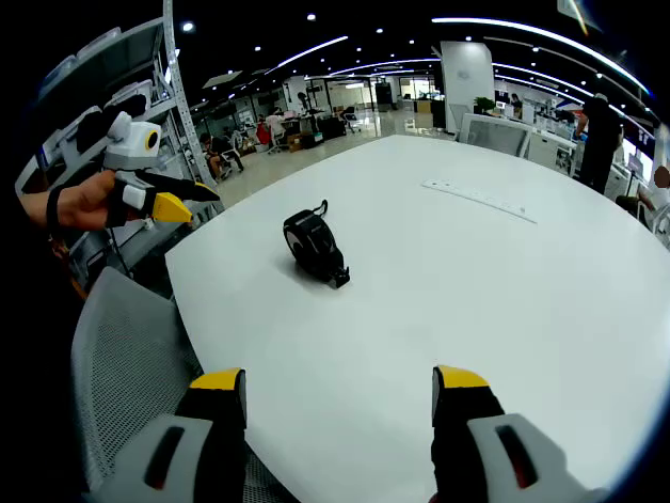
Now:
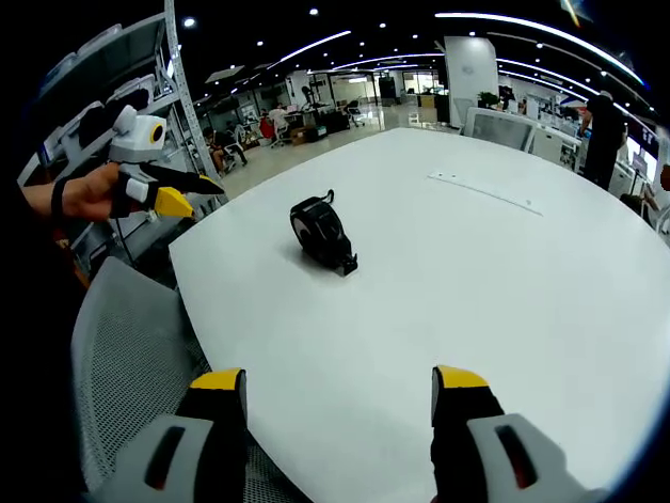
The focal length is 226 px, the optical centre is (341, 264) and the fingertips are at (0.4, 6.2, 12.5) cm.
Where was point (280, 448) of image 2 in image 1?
[276, 454]
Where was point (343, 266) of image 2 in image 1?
[335, 279]
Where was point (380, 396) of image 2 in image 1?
[376, 402]
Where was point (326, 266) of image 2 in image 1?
[319, 279]
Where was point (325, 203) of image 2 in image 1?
[318, 216]
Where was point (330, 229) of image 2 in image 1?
[322, 242]
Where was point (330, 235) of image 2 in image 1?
[322, 248]
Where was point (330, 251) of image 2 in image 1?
[322, 264]
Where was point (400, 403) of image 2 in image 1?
[398, 407]
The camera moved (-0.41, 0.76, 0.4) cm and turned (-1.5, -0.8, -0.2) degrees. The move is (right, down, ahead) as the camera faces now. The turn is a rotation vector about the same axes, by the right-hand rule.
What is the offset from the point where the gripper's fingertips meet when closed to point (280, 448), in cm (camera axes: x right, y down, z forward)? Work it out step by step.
In image 1: (276, 454)
Lens distortion: too large to triangulate
Depth ~ 15.1 cm
Right of the camera ~ -5.6 cm
Down from the camera ~ 16.8 cm
From the fingertips = (right, down, depth) - fingertips = (-5.6, 16.8, 15.1) - (0.4, 6.2, 12.5) = (-6.0, 10.6, 2.6) cm
Between the fingers? no
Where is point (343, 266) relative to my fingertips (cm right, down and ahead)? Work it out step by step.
In image 1: (335, 279)
Lens distortion: small
Without the rotation = (335, 279) rotated by (1.5, 0.8, 0.2) degrees = (338, 273)
Disparity in y = 273 - 266 = 7 px, too small to triangulate
Depth ~ 29.7 cm
Right of the camera = (x - centre x) * depth / focal length = (343 - 341) * 29.7 / 226 = 0.3 cm
Down from the camera = (y - centre y) * depth / focal length = (266 - 264) * 29.7 / 226 = 0.3 cm
From the fingertips = (right, down, depth) - fingertips = (0.3, 0.3, 29.7) - (0.4, 6.2, 12.5) = (-0.1, -5.9, 17.2) cm
Between the fingers? no
